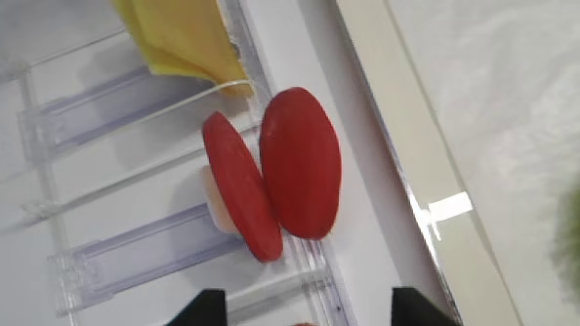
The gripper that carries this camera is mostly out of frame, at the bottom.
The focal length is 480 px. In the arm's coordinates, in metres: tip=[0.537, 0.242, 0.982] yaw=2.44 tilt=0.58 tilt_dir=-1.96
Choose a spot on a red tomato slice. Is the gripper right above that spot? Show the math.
Red tomato slice: at (233, 168)
Going straight down, the gripper lands at: (362, 307)
Offset right in the image ~ -0.057 m
Offset up in the image ~ 0.070 m
Image right, in the arm's axes = (cos(yaw), sin(yaw)) = (cos(2.44), sin(2.44)) = (-0.764, 0.645)
Image up, in the arm's axes = (-sin(yaw), cos(yaw)) = (-0.645, -0.764)
Move = offset right * image right + offset up * image up = -0.057 * (-0.764, 0.645) + 0.070 * (-0.645, -0.764) = (-0.002, -0.090) m
Goal = tip + move = (0.537, 0.242) + (-0.002, -0.090) = (0.535, 0.152) m
Length of the move = sqrt((-0.002)**2 + (-0.090)**2) = 0.090 m
Lined up (within 0.02 m)? 0.090 >= 0.02, so no
